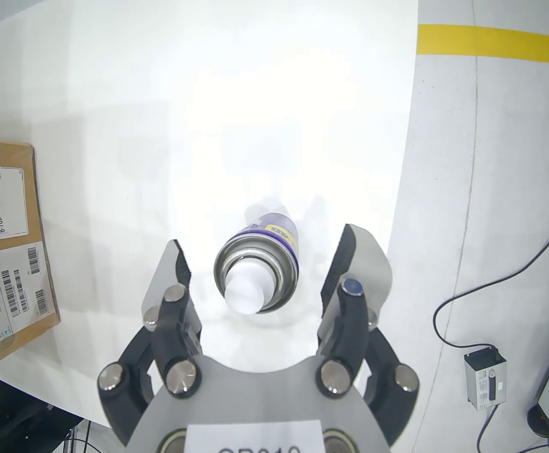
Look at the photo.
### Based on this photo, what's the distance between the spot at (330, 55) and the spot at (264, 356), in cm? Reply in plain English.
Somewhere around 28.8 centimeters.

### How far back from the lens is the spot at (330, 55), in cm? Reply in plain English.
Looks like 15.5 centimeters.

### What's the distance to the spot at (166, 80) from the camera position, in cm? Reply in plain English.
That's 17.7 centimeters.

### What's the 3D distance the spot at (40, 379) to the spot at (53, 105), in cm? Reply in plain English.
About 41.7 centimeters.

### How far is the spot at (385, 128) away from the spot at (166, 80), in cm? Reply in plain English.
Straight line: 19.2 centimeters.

